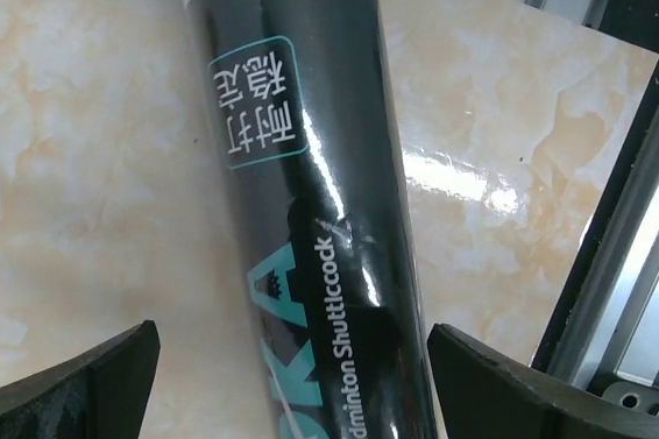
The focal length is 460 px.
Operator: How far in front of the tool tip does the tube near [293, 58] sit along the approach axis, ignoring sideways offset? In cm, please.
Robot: 4.6
